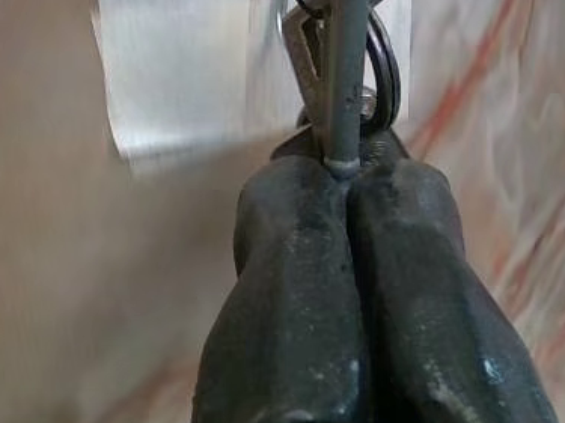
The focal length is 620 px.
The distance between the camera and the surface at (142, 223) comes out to 13.3cm.
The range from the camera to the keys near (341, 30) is 10.6cm.
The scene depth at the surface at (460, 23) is 19.2cm.
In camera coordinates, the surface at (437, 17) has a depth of 18.2cm.
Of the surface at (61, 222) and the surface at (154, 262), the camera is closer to the surface at (61, 222).
